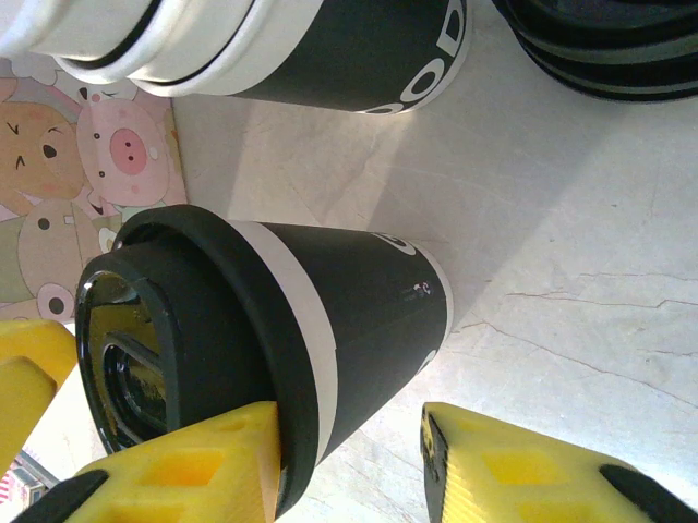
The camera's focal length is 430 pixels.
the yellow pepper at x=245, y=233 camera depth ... not found
